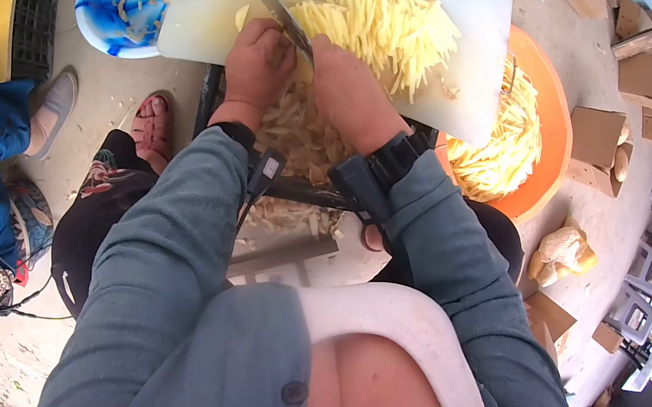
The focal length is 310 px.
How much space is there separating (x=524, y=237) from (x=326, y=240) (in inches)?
30.34

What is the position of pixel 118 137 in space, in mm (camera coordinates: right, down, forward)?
(-324, -114, 392)

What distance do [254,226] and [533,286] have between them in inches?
45.53

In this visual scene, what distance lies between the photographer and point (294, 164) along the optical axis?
54.2cm

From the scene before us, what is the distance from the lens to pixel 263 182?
1.138 ft

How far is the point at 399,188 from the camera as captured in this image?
0.29 meters

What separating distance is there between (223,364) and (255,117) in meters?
0.29

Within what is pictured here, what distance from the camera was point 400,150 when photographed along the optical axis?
0.28 metres

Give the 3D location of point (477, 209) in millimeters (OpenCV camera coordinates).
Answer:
(191, 4, 349)

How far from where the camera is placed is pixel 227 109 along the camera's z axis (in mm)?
339

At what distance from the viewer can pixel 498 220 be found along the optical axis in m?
0.35

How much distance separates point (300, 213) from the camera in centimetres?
73.1

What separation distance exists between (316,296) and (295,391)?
0.279 feet

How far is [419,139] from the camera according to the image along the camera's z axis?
0.967 feet

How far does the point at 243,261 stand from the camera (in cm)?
72.4

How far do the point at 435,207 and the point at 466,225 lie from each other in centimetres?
3.7

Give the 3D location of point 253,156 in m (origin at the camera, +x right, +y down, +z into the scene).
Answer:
(-0.083, -0.055, 0.346)
